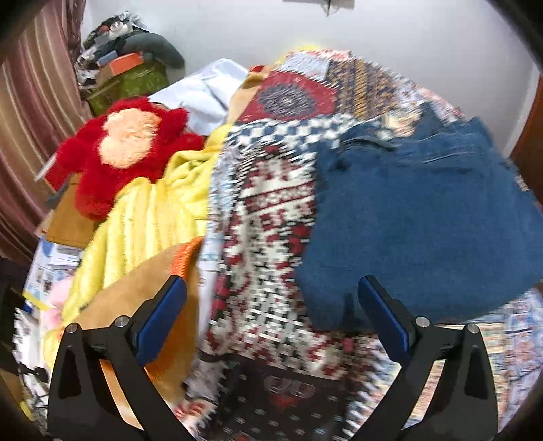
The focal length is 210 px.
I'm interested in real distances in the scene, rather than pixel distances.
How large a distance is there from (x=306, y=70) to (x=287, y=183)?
36.2cm

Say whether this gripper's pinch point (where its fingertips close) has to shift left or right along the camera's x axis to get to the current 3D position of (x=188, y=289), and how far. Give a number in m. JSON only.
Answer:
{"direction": "left", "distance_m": 0.060}

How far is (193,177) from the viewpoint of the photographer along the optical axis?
0.28m

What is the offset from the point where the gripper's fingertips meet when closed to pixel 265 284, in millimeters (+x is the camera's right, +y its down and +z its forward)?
(-6, 27, 59)

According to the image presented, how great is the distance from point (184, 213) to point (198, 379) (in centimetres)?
15.0

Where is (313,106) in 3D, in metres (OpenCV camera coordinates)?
(0.081, -0.220, 0.363)

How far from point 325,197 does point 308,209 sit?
0.101 ft

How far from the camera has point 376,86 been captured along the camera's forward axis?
1.259ft

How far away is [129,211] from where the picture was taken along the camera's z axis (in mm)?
168

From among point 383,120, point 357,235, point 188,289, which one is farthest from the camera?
point 383,120

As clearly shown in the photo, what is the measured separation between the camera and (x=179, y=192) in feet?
0.73

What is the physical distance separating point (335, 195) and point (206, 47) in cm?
146.6

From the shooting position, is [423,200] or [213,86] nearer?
[423,200]

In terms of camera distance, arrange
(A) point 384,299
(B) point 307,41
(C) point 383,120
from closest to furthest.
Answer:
(A) point 384,299 → (C) point 383,120 → (B) point 307,41

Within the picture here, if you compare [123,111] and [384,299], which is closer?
[384,299]

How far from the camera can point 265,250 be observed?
0.20 meters

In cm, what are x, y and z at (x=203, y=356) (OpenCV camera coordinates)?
(-5.1, 10.2, 12.4)

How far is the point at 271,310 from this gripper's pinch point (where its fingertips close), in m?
0.07

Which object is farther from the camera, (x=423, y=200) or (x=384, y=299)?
(x=423, y=200)

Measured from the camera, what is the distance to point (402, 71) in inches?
36.43

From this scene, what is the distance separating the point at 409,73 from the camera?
3.016 ft

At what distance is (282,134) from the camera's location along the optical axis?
0.775 ft

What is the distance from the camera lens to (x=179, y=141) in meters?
0.35

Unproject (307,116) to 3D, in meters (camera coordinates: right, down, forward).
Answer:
(0.065, -0.187, 0.348)

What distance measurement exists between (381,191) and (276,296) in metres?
0.15

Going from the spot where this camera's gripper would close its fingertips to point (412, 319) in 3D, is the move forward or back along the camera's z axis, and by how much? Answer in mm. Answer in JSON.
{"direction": "back", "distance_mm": 66}

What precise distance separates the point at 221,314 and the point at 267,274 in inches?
2.52
